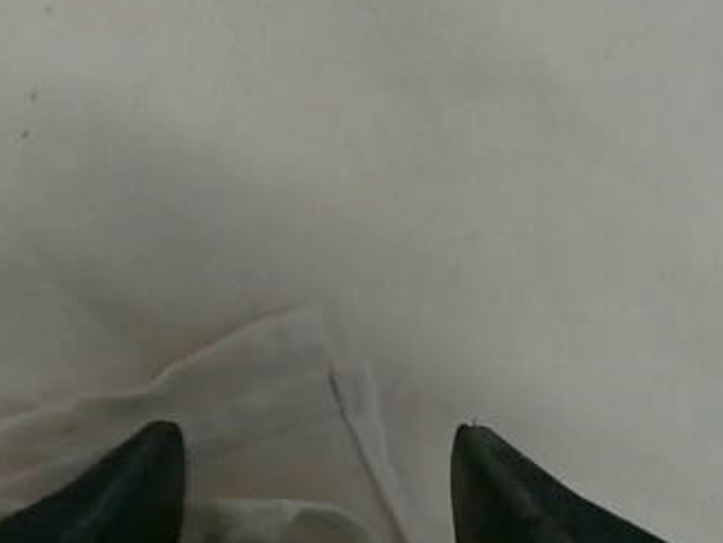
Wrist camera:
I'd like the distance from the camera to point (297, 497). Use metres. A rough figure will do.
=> 0.17m.
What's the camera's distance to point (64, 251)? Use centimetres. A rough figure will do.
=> 16cm.
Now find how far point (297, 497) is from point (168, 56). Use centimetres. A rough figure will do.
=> 9cm.
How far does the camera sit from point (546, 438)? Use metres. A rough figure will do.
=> 0.20m.
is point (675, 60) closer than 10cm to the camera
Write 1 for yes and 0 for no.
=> 0
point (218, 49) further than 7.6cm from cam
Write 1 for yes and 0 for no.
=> 1
